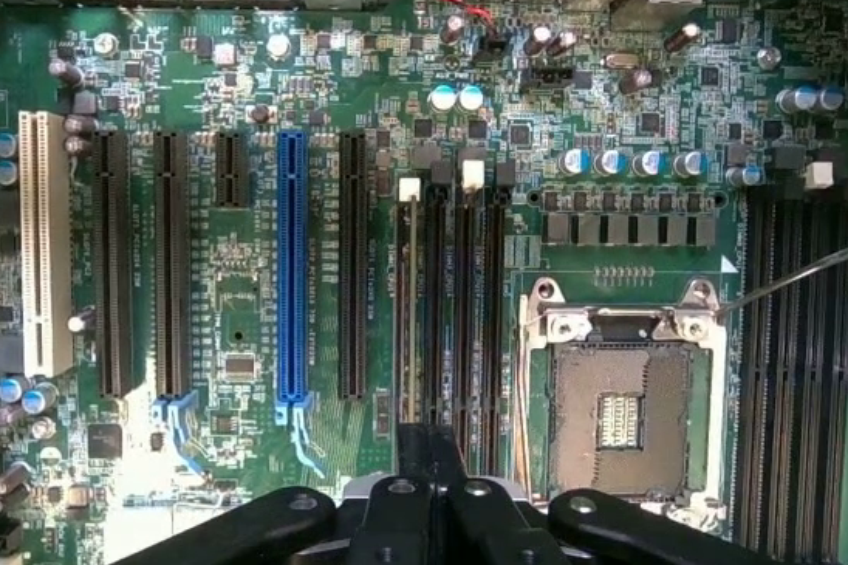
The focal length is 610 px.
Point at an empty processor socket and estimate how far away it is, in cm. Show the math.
Pixel: (621, 403)
Endpoints: (549, 414), (686, 423)
Size in pixels = √((686 − 549)² + (423 − 414)²) = 137 px
Real size ≈ 5.0 cm
Depth = focal length × real size ÷ size in pixels = 610 × 5.0 ÷ 137 = 22.3 cm
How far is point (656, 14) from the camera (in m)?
0.191
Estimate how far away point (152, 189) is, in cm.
20.8
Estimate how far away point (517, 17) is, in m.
0.207
